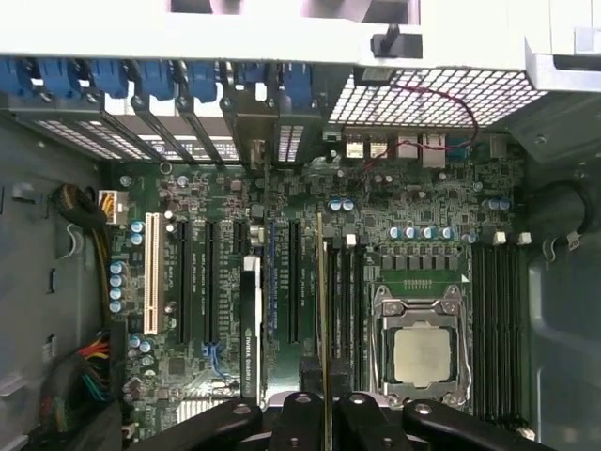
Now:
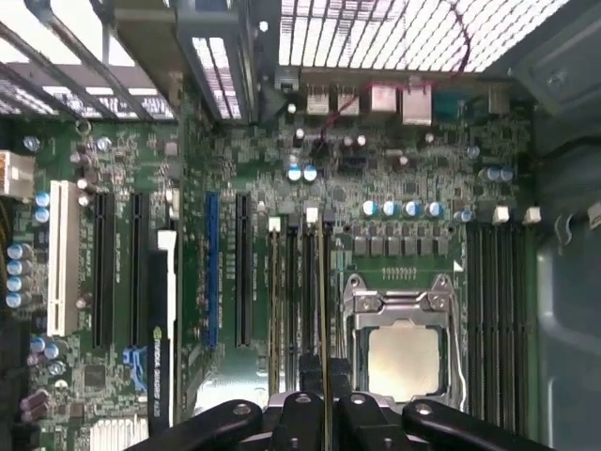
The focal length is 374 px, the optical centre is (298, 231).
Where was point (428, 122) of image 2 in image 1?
[443, 167]
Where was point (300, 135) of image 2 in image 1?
[340, 175]
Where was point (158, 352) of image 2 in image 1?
[248, 347]
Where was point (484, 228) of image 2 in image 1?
[486, 248]
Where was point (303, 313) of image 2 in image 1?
[342, 316]
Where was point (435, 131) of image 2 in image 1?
[447, 170]
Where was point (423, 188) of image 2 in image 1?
[436, 215]
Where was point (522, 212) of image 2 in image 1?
[516, 235]
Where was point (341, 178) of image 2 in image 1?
[371, 208]
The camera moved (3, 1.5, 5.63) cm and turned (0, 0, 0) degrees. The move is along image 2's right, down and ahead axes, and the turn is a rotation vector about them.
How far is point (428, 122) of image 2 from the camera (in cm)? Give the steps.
Match in image 1: (443, 167)
Lens distortion: small
Corrected for the turn = (443, 167) rotated by (0, 0, 0) degrees = (443, 167)
Shift in y = 167 - 122 = 45 px
Pixels from centre = 167 - 231 = -64 px
Depth = (focal length × move down - pixels from centre × move ahead) / shift = (374 × 1.5 - (-64) × 5.63) / 45 = (561 - (-360.32)) / 45 = 921.32 / 45 = 20.5 cm
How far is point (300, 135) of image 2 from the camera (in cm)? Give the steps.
Match in image 1: (340, 175)
Lens distortion: small
Corrected for the turn = (340, 175) rotated by (0, 0, 0) degrees = (340, 175)
Shift in x = 340 - 300 = 40 px
Pixels from centre = 340 - 298 = 42 px
Depth = (focal length × move right - pixels from centre × move ahead) / shift = (374 × 3 - 42 × 5.63) / 40 = (1122 - 236.46) / 40 = 885.54 / 40 = 22.1 cm
